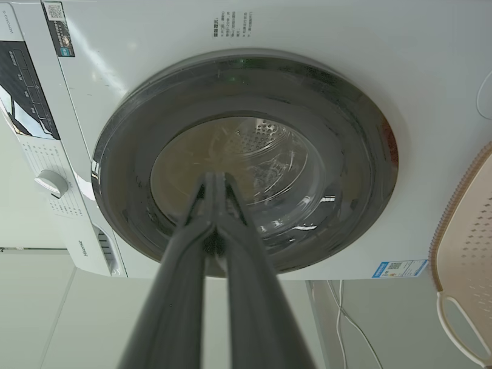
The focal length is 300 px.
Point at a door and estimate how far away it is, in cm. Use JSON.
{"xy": [358, 131], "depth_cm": 42.0}
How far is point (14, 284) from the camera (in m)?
1.286
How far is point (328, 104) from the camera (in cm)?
39.6
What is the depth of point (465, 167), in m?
0.506
